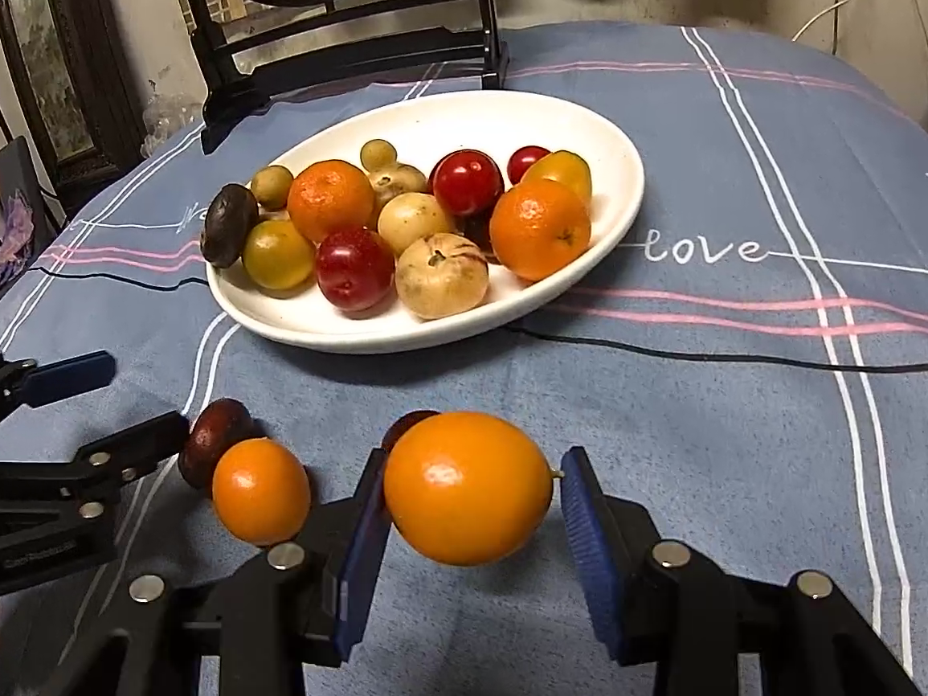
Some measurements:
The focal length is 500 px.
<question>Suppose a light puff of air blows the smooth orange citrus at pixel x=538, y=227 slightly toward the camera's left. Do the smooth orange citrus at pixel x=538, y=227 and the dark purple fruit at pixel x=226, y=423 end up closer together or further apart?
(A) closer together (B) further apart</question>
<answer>(A)</answer>
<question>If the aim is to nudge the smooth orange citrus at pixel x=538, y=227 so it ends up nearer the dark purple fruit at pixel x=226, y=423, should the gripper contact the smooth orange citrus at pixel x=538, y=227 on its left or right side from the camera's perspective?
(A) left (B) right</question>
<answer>(B)</answer>
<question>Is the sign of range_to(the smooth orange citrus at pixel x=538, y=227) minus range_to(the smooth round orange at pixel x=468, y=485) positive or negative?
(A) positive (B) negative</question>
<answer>(A)</answer>
